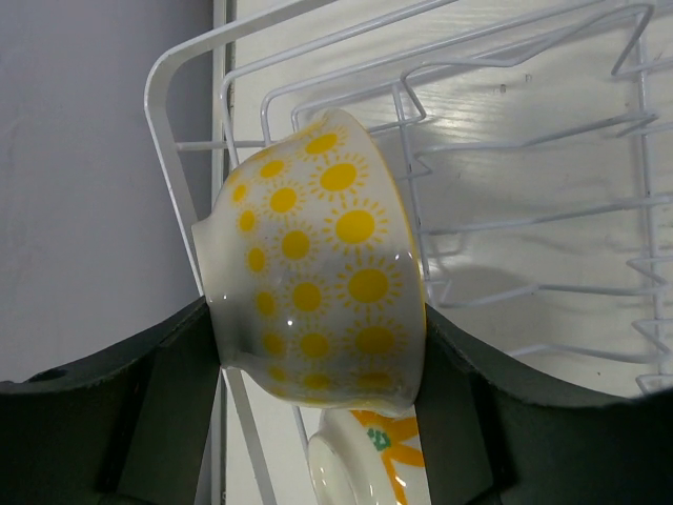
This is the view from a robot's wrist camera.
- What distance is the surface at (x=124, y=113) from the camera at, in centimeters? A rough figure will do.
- 24 cm
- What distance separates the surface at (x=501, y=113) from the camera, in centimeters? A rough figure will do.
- 22 cm
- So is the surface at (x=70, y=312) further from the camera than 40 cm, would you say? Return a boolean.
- false
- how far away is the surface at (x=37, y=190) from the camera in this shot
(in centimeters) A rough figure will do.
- 20 cm
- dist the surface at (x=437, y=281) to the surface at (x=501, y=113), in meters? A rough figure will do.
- 0.10 m
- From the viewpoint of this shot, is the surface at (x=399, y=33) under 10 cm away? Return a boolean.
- false
